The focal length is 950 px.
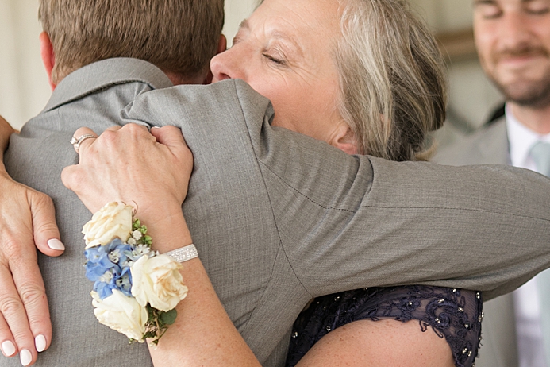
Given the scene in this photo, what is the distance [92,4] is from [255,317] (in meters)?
0.46

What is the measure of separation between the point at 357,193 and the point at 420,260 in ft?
0.38

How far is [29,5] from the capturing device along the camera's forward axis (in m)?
5.57

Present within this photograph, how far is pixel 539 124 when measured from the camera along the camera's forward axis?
2.45 meters

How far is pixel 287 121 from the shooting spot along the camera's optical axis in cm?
141

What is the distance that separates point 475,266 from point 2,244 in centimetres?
57

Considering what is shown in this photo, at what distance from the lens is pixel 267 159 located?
1.08m

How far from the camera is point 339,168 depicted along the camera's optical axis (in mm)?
1132

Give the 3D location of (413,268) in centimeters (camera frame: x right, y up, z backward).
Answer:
(17, -10, -115)

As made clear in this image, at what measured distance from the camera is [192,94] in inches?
44.7

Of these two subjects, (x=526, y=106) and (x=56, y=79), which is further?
(x=526, y=106)

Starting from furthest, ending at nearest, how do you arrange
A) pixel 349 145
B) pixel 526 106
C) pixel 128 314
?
1. pixel 526 106
2. pixel 349 145
3. pixel 128 314

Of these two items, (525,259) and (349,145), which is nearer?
(525,259)

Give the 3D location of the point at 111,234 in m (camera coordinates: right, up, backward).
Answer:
(-0.17, -0.05, -1.00)

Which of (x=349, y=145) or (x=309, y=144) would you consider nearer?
(x=309, y=144)

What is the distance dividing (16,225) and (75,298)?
10 centimetres

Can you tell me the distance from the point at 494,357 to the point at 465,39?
3.83 m

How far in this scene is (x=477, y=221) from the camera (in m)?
1.17

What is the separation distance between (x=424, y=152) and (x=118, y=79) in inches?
23.3

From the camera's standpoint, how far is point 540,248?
1215 mm

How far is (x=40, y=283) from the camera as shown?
1062 millimetres

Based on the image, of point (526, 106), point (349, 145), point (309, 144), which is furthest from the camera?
point (526, 106)

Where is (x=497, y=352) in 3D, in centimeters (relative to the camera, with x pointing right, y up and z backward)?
(53, -40, -221)
